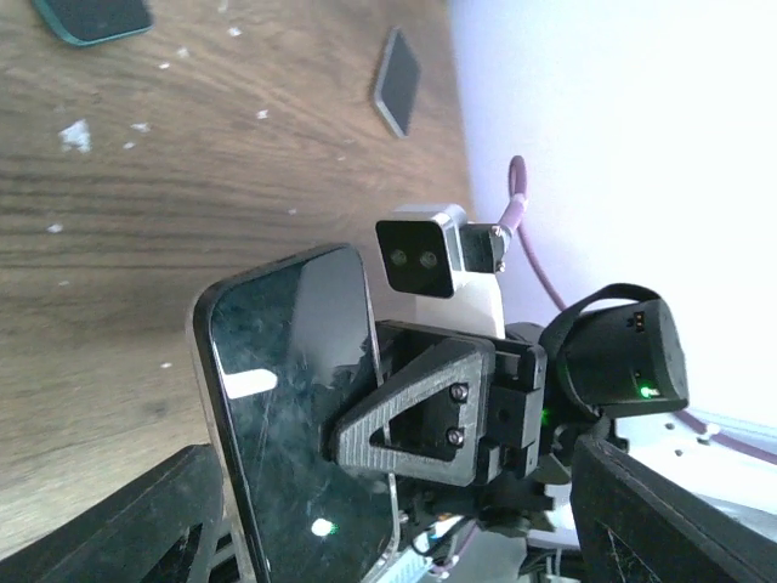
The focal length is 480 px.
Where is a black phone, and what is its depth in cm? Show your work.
Pixel: (85, 23)
Opposite edges: (46, 23), (152, 23)
Size in the image = 152 - 46 = 106 px
Actual size ≈ 6.3 cm
Distance from the camera = focal length × actual size / size in the image = 480 × 6.3 / 106 = 28.5 cm
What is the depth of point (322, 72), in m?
0.479
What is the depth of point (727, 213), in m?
0.657
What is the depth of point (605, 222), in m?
0.741
